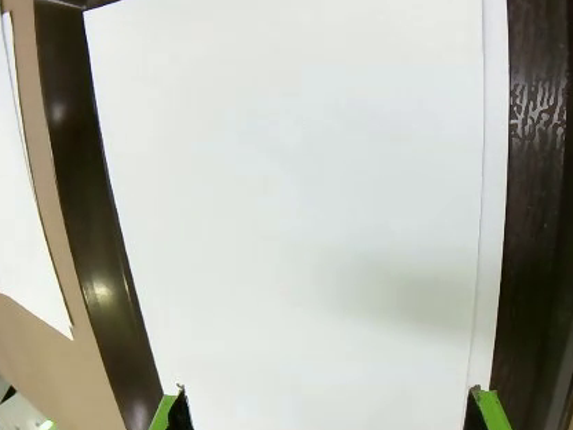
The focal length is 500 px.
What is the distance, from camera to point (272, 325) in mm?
243

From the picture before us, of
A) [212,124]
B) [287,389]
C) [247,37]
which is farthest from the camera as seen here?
[287,389]

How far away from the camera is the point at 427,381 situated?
194mm

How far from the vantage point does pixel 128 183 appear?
0.280 meters

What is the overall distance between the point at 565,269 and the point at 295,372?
14.6 centimetres

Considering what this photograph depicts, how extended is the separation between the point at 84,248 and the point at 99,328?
58 mm

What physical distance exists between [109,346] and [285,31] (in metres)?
0.245

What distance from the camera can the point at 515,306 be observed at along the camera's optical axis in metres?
0.160

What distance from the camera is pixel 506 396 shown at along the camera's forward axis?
0.561ft

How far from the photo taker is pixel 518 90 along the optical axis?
140mm

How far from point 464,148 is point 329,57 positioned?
0.060 meters

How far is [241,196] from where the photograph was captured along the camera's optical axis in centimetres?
22.8

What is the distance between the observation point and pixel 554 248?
14.5 cm

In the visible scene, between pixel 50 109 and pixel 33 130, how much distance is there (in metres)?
0.103

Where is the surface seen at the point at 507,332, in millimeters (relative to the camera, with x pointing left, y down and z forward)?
(-80, 42, 164)

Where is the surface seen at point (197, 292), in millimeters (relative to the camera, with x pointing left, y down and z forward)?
(50, 43, 272)

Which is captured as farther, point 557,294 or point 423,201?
point 423,201

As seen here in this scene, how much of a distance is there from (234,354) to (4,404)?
857 millimetres

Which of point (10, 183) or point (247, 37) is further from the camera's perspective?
point (10, 183)

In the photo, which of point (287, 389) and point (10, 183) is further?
point (10, 183)

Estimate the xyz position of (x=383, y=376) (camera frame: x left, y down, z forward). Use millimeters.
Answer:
(-42, 71, 208)

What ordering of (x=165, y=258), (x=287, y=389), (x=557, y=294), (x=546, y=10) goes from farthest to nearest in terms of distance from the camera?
(x=165, y=258) > (x=287, y=389) > (x=557, y=294) > (x=546, y=10)

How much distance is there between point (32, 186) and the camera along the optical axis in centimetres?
38.0
